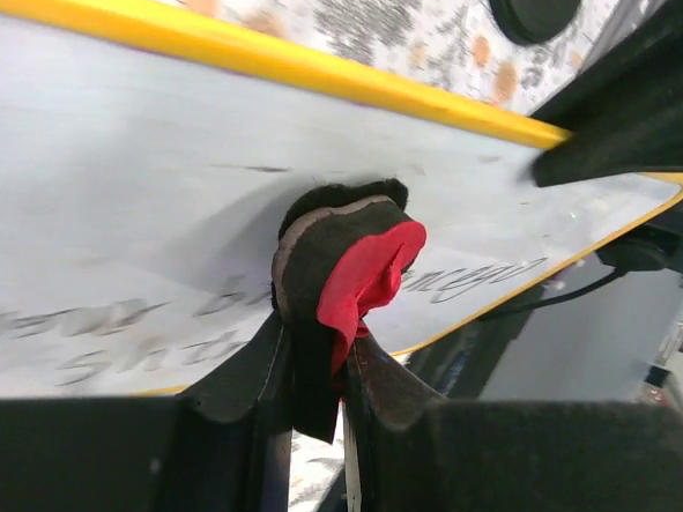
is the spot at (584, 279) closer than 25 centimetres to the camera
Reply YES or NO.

NO.

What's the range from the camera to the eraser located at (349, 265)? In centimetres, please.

10.1 centimetres.

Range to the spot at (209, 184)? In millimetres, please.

103 millimetres.

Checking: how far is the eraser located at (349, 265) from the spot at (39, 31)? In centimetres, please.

6.8 centimetres.

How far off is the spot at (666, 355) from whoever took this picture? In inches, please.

29.6 inches.

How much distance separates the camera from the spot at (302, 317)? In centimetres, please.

10.7 centimetres.

